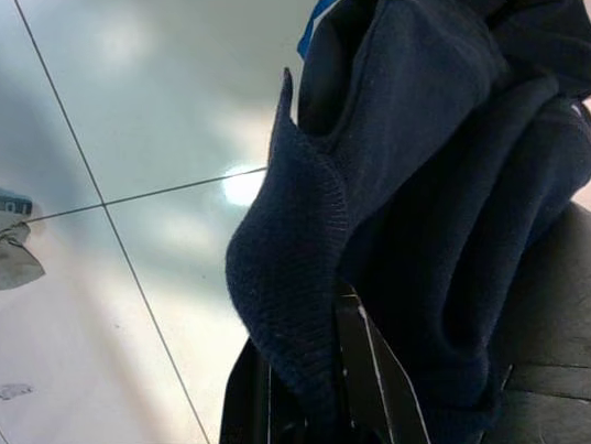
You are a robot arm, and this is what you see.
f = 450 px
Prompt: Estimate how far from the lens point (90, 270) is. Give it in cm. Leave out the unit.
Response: 83.4

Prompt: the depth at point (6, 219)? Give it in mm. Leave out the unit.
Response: 793

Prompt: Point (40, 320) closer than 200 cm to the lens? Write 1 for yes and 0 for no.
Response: 1

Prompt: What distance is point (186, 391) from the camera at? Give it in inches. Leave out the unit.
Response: 35.9

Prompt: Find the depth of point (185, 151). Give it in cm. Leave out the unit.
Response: 69.4

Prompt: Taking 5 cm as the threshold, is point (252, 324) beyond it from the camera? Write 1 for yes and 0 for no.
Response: 1

